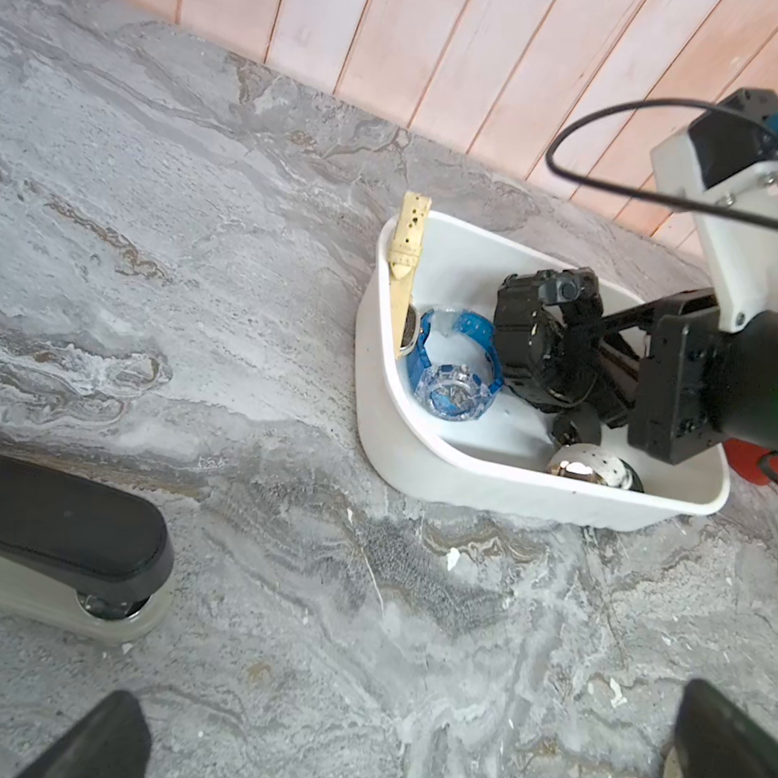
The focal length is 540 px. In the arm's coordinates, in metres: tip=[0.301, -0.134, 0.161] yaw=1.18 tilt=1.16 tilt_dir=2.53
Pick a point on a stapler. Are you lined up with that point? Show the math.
Stapler: pixel (25, 537)
Going straight down, the gripper lands at: (231, 771)
Error right in the image ≈ -0.082 m
Error up in the image ≈ 0.049 m
Image right, in the arm's axes = (cos(yaw), sin(yaw)) = (cos(1.18), sin(1.18)) = (0.381, 0.925)
Image up, in the arm's axes = (-sin(yaw), cos(yaw)) = (-0.925, 0.381)
Move = error right × image right + error up × image up = -0.082 × (0.381, 0.925) + 0.049 × (-0.925, 0.381) = (-0.077, -0.057) m
Target = tip + move = (0.301, -0.134) + (-0.077, -0.057) = (0.224, -0.191) m
Distance to move = √((-0.077)² + (-0.057)²) = 0.096 m
Lined up (within 0.02 m)? 0.096 ≥ 0.02, so no
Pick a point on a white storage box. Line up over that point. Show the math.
White storage box: pixel (474, 463)
Going straight down, the gripper lands at: (231, 771)
Error right in the image ≈ 0.073 m
Error up in the image ≈ 0.107 m
Image right, in the arm's axes = (cos(yaw), sin(yaw)) = (cos(1.18), sin(1.18)) = (0.381, 0.925)
Image up, in the arm's axes = (-sin(yaw), cos(yaw)) = (-0.925, 0.381)
Move = error right × image right + error up × image up = 0.073 × (0.381, 0.925) + 0.107 × (-0.925, 0.381) = (-0.071, 0.108) m
Target = tip + move = (0.301, -0.134) + (-0.071, 0.108) = (0.230, -0.026) m
Distance to move = √((-0.071)² + 0.108²) = 0.129 m
Lined up before the move (within 0.02 m)? 0.129 ≥ 0.02, so no
